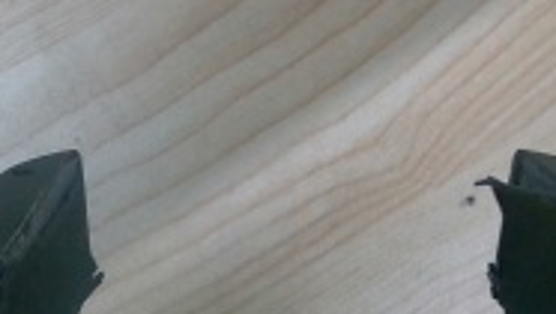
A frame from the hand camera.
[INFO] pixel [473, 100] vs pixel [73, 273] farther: pixel [473, 100]
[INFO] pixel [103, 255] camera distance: 154 millimetres
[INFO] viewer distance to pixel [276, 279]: 158 millimetres
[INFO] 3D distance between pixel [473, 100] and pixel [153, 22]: 89 millimetres
